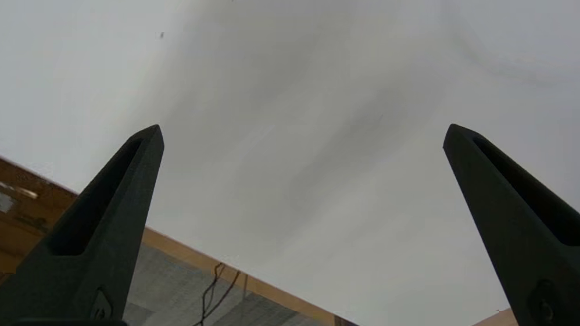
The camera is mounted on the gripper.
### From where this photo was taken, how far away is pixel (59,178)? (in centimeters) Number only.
25.0

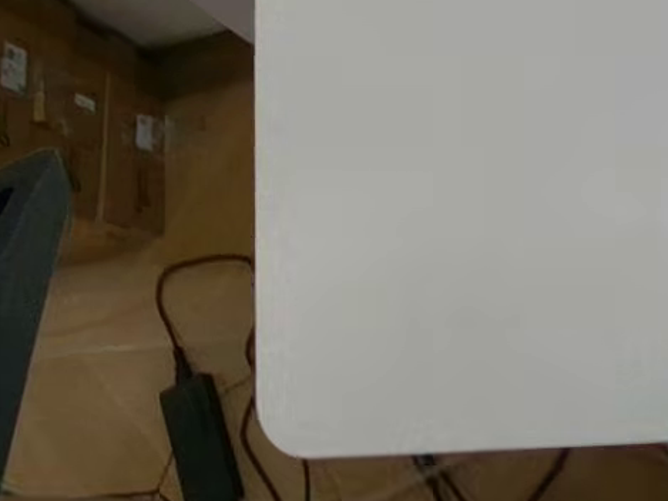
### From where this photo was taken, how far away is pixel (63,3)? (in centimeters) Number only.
128.3

